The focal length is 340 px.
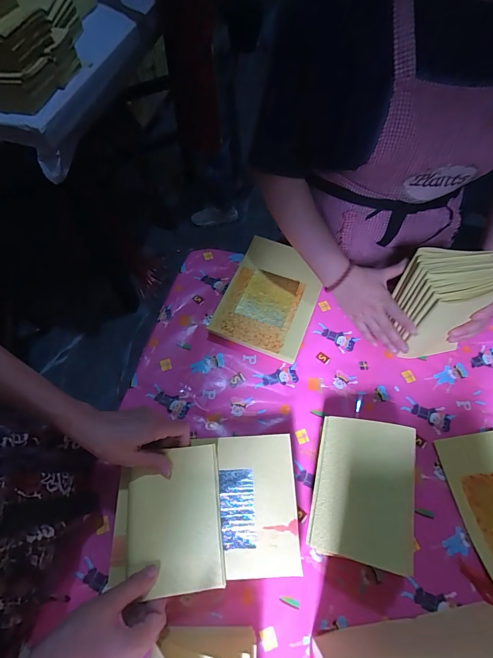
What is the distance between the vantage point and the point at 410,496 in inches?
15.70

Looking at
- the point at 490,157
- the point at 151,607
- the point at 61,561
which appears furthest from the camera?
the point at 490,157

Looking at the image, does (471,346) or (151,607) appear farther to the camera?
(471,346)

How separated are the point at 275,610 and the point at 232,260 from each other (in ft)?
1.86

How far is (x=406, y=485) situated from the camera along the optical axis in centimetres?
40.4

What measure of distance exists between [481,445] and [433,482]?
98 millimetres

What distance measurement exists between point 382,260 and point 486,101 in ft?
0.93

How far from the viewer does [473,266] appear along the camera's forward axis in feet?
1.59

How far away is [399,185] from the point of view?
538mm

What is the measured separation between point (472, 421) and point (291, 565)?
0.36 m

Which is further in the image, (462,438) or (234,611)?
(462,438)

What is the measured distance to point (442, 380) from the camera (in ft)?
1.89

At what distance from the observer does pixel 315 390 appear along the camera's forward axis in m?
0.57

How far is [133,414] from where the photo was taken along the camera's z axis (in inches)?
16.50

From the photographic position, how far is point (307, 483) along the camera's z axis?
1.653 ft

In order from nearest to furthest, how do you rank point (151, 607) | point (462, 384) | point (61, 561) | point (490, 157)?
point (151, 607) → point (61, 561) → point (490, 157) → point (462, 384)

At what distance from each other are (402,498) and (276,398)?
0.745ft

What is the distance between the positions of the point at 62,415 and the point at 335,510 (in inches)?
13.51

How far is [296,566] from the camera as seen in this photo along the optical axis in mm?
407

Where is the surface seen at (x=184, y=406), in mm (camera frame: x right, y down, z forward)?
(-101, 127, 556)

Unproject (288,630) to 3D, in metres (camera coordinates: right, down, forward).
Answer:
(0.053, 0.374, 0.423)

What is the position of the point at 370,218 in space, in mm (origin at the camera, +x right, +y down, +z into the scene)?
(222, -198, 609)

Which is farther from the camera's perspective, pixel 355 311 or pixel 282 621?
pixel 355 311
